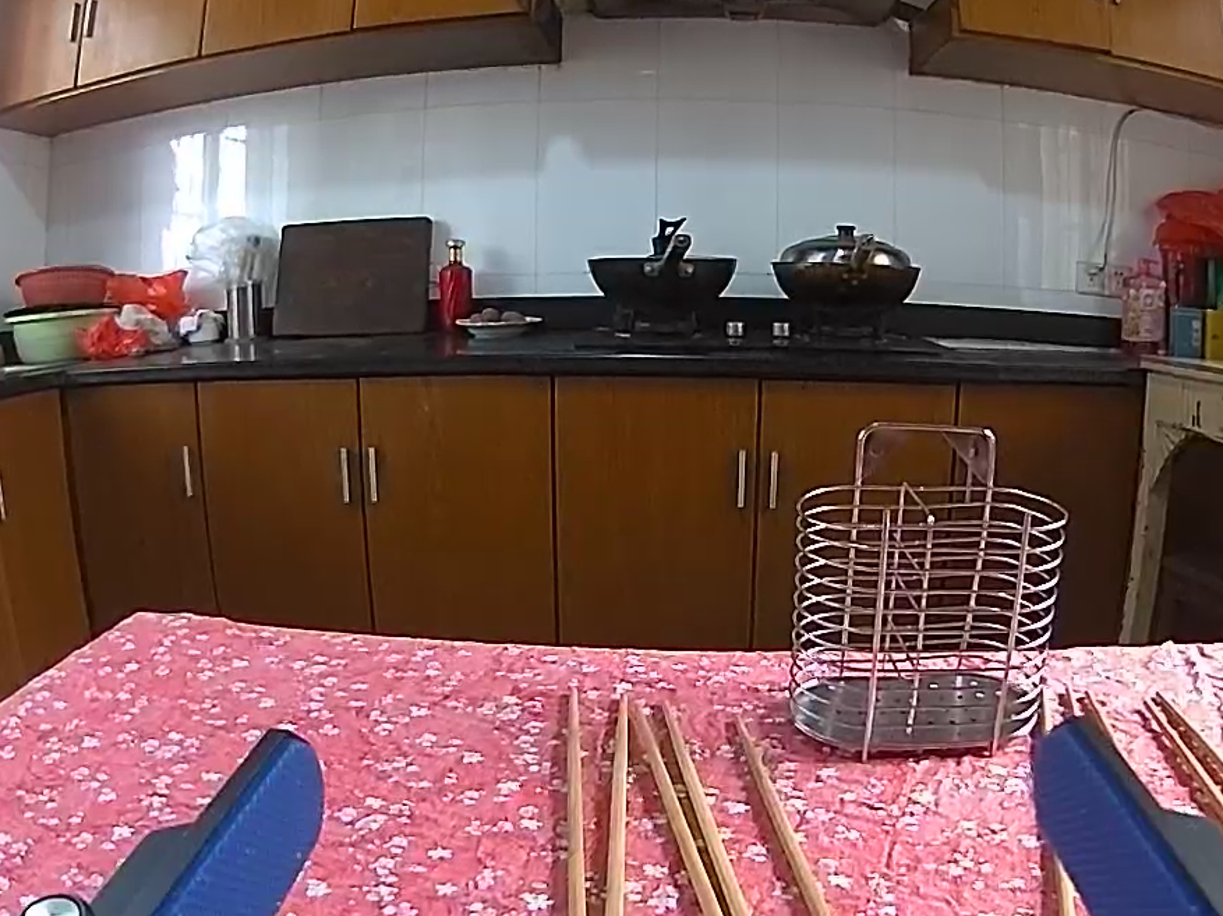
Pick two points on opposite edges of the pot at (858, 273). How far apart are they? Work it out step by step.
Real size ≈ 27.0 cm
Edge pixels: (788, 246), (904, 300)
Apparent size = √((904 - 788)² + (300 - 246)²) = 128 px
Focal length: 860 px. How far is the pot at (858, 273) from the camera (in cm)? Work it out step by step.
Distance from the camera = focal length × real size / apparent size = 860 × 27.0 / 128 = 181.4 cm
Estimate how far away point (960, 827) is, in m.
0.371
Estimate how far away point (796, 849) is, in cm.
35.1
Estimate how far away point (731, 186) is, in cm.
202.0
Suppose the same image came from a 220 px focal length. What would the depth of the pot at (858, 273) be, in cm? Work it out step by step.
Distance from the camera = focal length × real size / apparent size = 220 × 27.0 / 128 = 46.4 cm
